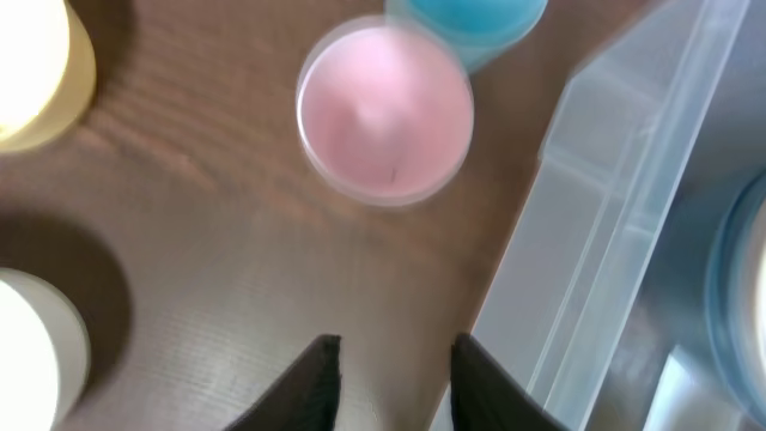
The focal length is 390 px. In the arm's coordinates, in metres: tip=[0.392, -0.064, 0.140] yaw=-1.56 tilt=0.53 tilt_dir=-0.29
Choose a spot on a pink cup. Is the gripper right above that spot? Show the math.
Pink cup: at (384, 87)
Where the gripper would land: (343, 282)
Offset right in the image ≈ 0.016 m
Offset up in the image ≈ 0.104 m
Image right, in the arm's axes = (cos(yaw), sin(yaw)) = (cos(-1.56), sin(-1.56)) = (0.011, -1.000)
Image up, in the arm's axes = (-sin(yaw), cos(yaw)) = (1.000, 0.011)
Move = offset right × image right + offset up × image up = 0.016 × (0.011, -1.000) + 0.104 × (1.000, 0.011) = (0.104, -0.015) m
New position = tip + move = (0.392, -0.064) + (0.104, -0.015) = (0.496, -0.079) m
Length of the move = √(0.104² + (-0.015)²) = 0.105 m
Lined up (within 0.02 m)? 0.105 ≥ 0.02, so no
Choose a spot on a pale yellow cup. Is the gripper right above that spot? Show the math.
Pale yellow cup: at (30, 126)
Where the gripper would land: (343, 282)
Offset right in the image ≈ -0.151 m
Offset up in the image ≈ 0.079 m
Image right, in the arm's axes = (cos(yaw), sin(yaw)) = (cos(-1.56), sin(-1.56)) = (0.011, -1.000)
Image up, in the arm's axes = (-sin(yaw), cos(yaw)) = (1.000, 0.011)
Move = offset right × image right + offset up × image up = -0.151 × (0.011, -1.000) + 0.079 × (1.000, 0.011) = (0.077, 0.152) m
New position = tip + move = (0.392, -0.064) + (0.077, 0.152) = (0.469, 0.088) m
Length of the move = √(0.077² + 0.152²) = 0.170 m
Lined up (within 0.02 m)? 0.170 ≥ 0.02, so no
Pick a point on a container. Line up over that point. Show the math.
Container: at (43, 335)
Where the gripper would land: (343, 282)
Offset right in the image ≈ -0.139 m
Offset up in the image ≈ -0.017 m
Image right, in the arm's axes = (cos(yaw), sin(yaw)) = (cos(-1.56), sin(-1.56)) = (0.011, -1.000)
Image up, in the arm's axes = (-sin(yaw), cos(yaw)) = (1.000, 0.011)
Move = offset right × image right + offset up × image up = -0.139 × (0.011, -1.000) + (-0.017) × (1.000, 0.011) = (-0.019, 0.139) m
New position = tip + move = (0.392, -0.064) + (-0.019, 0.139) = (0.373, 0.075) m
Length of the move = √((-0.019)² + 0.139²) = 0.140 m
Lined up before the move (within 0.02 m)? 0.140 ≥ 0.02, so no
